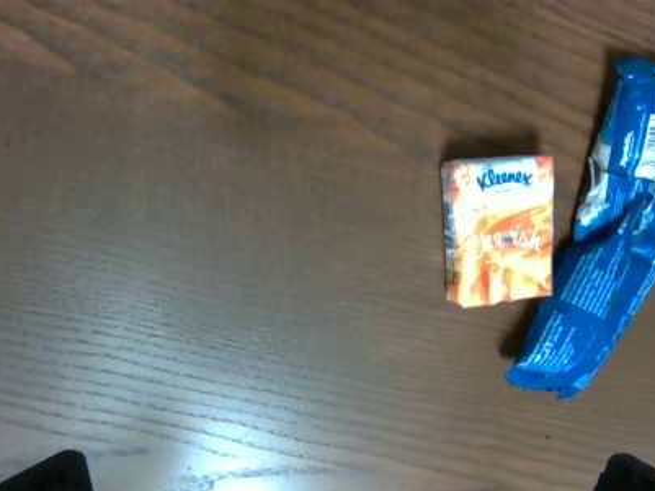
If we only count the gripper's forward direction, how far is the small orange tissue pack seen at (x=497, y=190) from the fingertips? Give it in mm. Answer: 186 millimetres
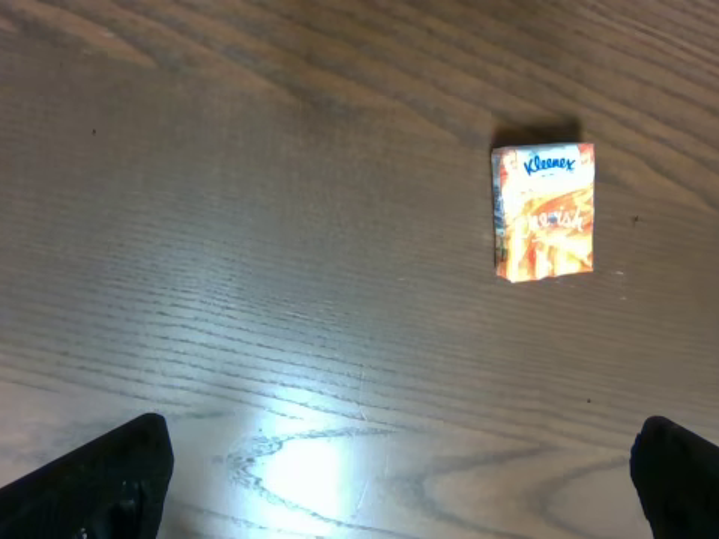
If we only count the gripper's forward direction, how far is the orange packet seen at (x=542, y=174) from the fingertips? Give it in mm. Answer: 187 millimetres
